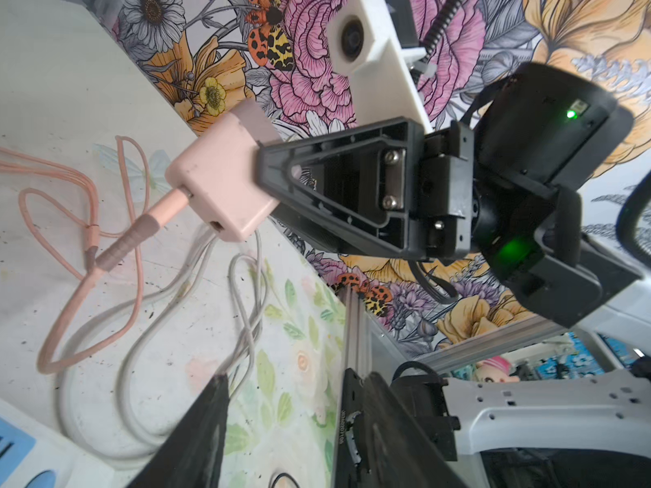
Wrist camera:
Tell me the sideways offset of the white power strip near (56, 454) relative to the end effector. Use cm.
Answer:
Just about 14.6cm left.
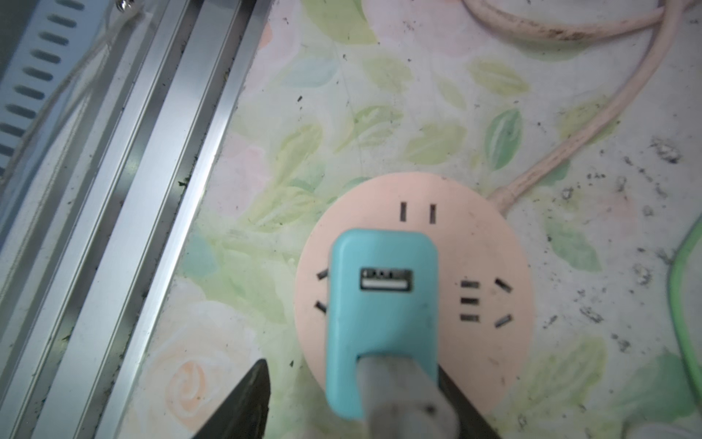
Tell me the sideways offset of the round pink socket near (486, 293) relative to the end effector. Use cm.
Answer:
Just about 6.1cm right.
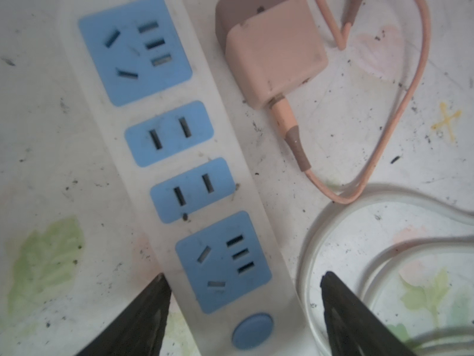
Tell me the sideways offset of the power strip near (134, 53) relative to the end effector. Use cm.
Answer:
Just about 4.4cm left.
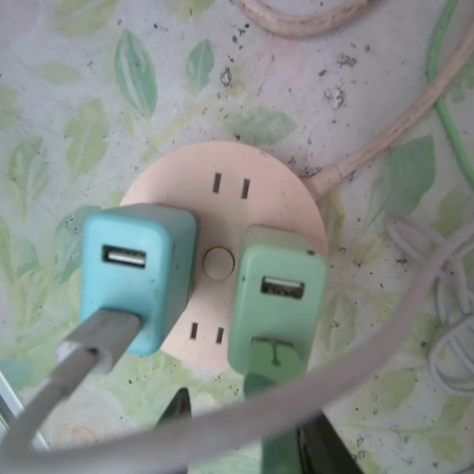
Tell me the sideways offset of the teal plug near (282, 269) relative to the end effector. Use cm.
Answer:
Just about 1.3cm right.
